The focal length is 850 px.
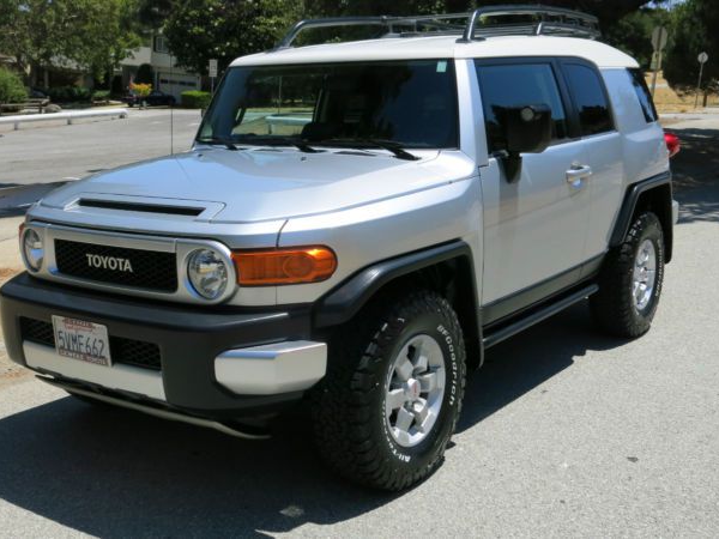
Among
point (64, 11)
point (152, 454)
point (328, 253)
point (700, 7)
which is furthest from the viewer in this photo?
point (64, 11)

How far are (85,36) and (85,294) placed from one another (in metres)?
54.6

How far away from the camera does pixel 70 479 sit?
390 centimetres

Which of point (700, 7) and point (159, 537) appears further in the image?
point (700, 7)

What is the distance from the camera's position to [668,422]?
4589 millimetres

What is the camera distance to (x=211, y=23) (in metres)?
55.5

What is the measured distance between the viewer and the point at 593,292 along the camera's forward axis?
5.55 meters

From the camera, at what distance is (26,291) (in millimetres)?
3693

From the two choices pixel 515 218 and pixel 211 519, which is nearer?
pixel 211 519

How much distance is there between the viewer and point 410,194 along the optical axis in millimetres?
3735

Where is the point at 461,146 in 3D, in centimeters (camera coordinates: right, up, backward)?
(50, 60, -418)

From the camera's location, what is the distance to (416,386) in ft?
12.4

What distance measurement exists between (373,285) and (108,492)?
1.55 metres

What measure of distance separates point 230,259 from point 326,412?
0.76 meters

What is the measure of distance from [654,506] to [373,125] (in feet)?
7.42

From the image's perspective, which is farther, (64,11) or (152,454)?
(64,11)

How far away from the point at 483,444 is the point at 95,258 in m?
2.11

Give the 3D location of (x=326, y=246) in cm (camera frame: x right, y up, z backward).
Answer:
(-13, 9, -329)

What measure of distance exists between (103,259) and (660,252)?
13.9 ft

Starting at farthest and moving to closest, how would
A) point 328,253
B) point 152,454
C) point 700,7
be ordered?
point 700,7 → point 152,454 → point 328,253

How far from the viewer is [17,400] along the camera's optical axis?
16.0ft

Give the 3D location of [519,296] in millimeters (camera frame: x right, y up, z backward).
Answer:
(875, -147, -4673)

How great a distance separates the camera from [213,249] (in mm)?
3203
